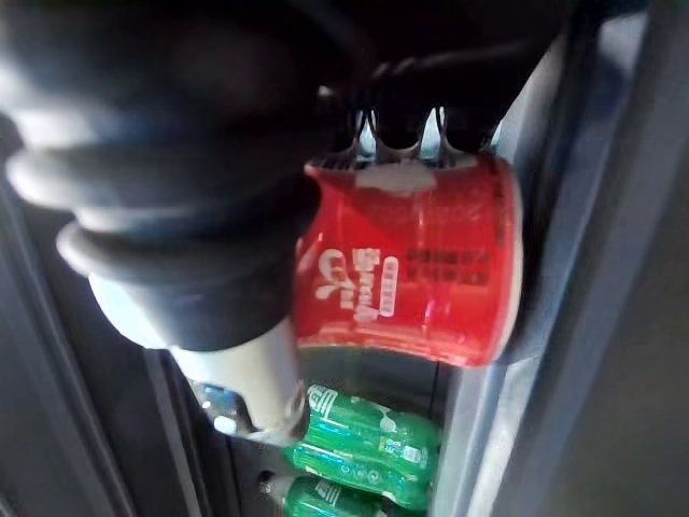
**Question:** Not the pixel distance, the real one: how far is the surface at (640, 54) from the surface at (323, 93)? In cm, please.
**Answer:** 6.9 centimeters.

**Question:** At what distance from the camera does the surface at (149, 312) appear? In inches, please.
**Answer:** 2.5 inches.

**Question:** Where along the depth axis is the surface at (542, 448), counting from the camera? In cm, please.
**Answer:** 11.4 centimeters.

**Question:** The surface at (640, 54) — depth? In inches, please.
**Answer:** 2.7 inches.

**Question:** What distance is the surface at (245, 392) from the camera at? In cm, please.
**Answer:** 7.9 centimeters.

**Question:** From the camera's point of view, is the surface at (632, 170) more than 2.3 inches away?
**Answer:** Yes.

